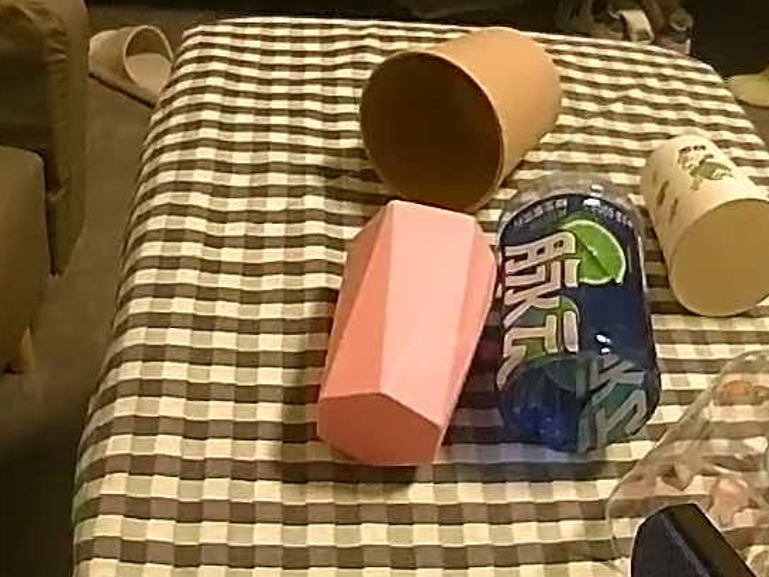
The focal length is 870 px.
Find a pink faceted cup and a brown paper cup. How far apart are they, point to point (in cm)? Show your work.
Pink faceted cup: at (402, 335), depth ≈ 32.3 cm
Brown paper cup: at (458, 117), depth ≈ 45.4 cm
Offset across the image ≈ 11.7 cm
Depth offset = 45.4 − 32.3 = 13.1 cm
Total distance = √(offset across the image² + depth offset²) = √(11.7² + 13.1²) = 17.6 cm
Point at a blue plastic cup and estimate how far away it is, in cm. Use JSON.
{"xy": [575, 328], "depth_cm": 31.0}
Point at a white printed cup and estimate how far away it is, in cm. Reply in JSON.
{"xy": [719, 225], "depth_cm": 37.4}
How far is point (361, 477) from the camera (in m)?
0.34
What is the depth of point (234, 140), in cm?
49.1
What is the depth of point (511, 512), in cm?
32.6
